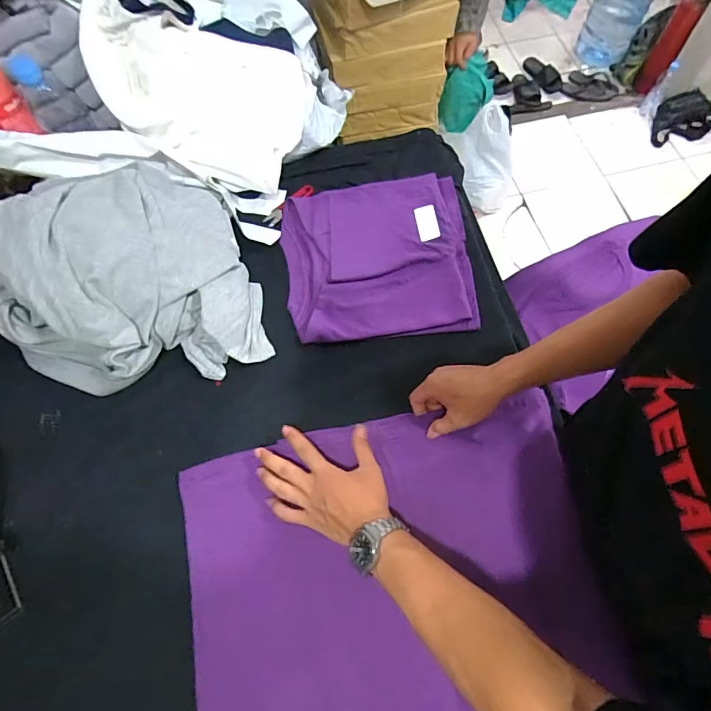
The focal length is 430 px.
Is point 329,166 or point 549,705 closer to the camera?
point 549,705

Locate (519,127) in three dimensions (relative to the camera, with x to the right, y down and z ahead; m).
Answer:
(0.697, -0.970, 1.763)

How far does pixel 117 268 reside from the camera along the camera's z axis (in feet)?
1.90

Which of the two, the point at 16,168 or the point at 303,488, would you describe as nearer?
the point at 303,488

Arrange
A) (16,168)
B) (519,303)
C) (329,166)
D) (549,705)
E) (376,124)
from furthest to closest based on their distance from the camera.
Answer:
(376,124) > (519,303) > (329,166) > (16,168) > (549,705)

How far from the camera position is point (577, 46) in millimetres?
1953

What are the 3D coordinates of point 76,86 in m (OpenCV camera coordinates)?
(-0.415, -0.406, 0.684)

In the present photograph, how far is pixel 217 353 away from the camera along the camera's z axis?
0.64 metres

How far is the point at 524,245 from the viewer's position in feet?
5.39

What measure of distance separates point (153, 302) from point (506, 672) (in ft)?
1.89

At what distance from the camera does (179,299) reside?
630 millimetres

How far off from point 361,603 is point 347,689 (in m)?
0.09

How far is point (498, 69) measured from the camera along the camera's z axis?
1998 millimetres

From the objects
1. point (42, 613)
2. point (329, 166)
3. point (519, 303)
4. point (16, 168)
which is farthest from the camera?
point (519, 303)

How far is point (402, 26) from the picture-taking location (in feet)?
3.49

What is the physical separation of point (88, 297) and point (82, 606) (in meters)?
0.38

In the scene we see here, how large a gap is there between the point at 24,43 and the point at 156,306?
410 millimetres

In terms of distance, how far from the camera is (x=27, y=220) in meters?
0.56

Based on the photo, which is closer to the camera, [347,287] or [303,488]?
[303,488]

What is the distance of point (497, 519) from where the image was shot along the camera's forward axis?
566 mm

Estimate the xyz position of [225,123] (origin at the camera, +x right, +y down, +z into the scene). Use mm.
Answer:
(-199, -361, 687)

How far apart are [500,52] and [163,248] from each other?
6.913 ft

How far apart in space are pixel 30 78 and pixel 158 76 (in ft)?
0.50
